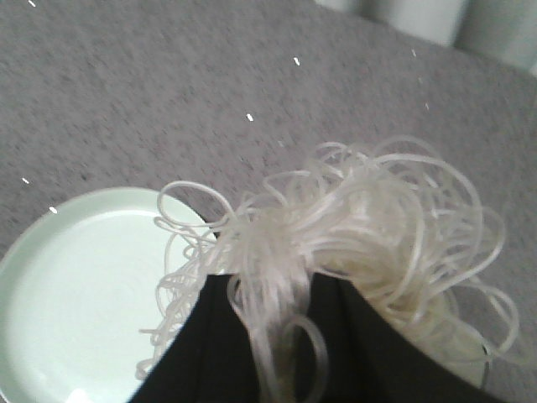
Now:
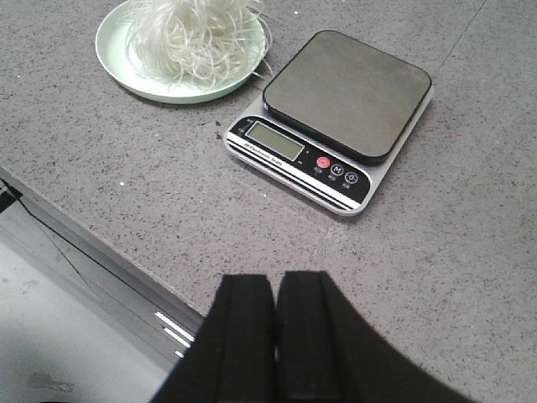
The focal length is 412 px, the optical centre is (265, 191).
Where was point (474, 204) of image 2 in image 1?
out of view
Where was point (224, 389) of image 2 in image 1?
on the gripper
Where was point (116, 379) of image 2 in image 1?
out of view
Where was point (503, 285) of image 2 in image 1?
out of view
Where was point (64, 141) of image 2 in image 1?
out of view
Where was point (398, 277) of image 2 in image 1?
out of view
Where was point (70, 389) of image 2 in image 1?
out of view
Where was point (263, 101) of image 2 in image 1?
out of view
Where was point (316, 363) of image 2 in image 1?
on the gripper
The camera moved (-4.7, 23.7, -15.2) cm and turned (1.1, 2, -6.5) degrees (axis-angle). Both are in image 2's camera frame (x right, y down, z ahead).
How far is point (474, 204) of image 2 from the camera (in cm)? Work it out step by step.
Match in image 1: out of view, so can't triangulate
Depth ≈ 39.2 cm
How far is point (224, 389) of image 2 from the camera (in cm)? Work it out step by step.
Match in image 1: it moves with the camera, so can't triangulate
Depth ≈ 6.9 cm
